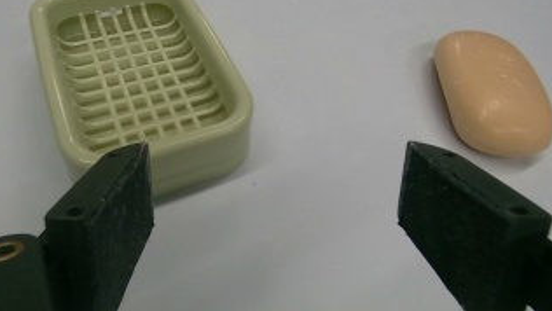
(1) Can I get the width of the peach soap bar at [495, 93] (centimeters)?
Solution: approx. 5.8 cm
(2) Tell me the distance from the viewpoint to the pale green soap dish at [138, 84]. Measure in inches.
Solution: approx. 7.5 in
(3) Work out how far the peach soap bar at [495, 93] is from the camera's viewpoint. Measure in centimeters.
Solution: approx. 20.3 cm
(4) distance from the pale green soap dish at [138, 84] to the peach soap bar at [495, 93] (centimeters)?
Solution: approx. 18.9 cm
